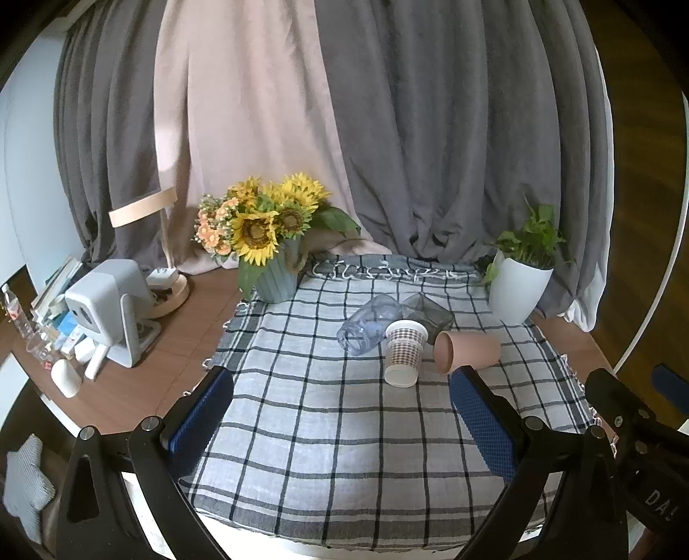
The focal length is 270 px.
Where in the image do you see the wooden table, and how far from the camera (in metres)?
(142,388), 0.363 metres

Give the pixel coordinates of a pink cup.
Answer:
[467,350]

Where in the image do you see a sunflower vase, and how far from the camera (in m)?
[276,280], 0.545 m

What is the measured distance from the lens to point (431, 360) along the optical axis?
439mm

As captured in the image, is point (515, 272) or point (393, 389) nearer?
point (393, 389)

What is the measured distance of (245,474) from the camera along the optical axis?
268 mm

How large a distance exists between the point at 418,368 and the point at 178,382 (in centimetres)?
41.0

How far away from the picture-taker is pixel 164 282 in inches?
22.53

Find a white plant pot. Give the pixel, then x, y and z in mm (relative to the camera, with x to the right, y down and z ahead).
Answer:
(519, 289), at (367, -6, 454)

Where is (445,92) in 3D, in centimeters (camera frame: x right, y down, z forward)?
(23.2, -44.0, 42.7)

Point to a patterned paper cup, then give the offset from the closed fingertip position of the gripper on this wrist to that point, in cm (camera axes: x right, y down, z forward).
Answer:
(404, 352), offset (9.5, 5.6, 25.2)

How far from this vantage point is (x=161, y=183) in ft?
1.854

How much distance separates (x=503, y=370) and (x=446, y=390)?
5.10 inches

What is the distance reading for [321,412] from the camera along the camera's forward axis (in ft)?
1.179

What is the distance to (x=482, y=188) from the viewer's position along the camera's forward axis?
0.493 metres

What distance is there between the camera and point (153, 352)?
442 mm

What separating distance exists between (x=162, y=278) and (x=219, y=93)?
48.5cm

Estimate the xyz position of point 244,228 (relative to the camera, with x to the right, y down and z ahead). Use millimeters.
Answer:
(-162, -107, 416)

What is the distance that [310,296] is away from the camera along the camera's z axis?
0.608 meters

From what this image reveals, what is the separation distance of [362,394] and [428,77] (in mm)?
631

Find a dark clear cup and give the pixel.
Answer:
[429,311]

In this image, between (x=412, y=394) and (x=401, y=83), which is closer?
(x=412, y=394)

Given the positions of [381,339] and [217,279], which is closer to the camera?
[381,339]
